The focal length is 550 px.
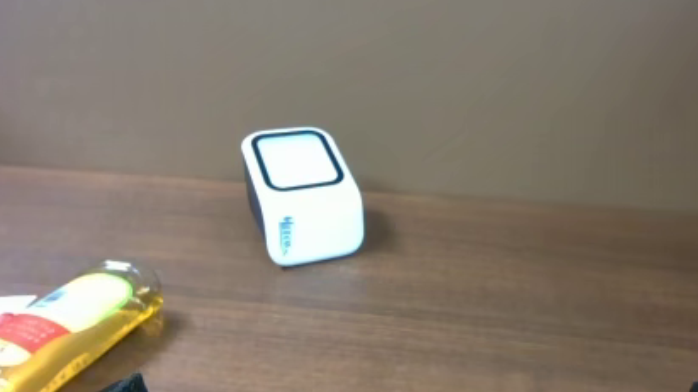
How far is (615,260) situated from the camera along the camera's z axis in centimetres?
48.9

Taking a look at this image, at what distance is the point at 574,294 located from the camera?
442 mm

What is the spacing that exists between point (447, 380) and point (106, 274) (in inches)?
9.62

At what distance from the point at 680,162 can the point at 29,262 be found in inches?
25.09

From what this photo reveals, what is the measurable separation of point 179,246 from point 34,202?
0.197m

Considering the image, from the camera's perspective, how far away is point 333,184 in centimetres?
49.4

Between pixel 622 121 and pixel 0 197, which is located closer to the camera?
pixel 622 121

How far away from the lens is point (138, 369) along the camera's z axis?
1.242 feet

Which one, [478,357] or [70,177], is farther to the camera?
[70,177]

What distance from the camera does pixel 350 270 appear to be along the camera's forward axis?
48.3cm

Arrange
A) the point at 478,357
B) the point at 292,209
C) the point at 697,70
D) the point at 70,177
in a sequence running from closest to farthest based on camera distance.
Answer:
the point at 478,357
the point at 292,209
the point at 697,70
the point at 70,177

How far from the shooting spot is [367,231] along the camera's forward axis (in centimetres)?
54.8

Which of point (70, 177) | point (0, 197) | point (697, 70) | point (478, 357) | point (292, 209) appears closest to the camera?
point (478, 357)

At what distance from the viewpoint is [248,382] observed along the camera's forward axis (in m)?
0.363

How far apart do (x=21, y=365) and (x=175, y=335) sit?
101 mm

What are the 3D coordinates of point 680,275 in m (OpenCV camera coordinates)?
(0.299, 0.072, 0.462)

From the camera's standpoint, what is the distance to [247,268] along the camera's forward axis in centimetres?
48.9

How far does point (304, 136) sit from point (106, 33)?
0.838 feet

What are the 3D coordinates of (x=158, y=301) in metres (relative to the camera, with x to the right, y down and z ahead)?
(-0.134, 0.076, 0.410)

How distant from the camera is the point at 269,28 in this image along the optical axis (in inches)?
22.94

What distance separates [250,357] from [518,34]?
1.282 ft

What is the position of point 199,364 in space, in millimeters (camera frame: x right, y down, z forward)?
(-98, 113, 380)

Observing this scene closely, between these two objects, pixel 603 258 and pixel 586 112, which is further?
pixel 586 112
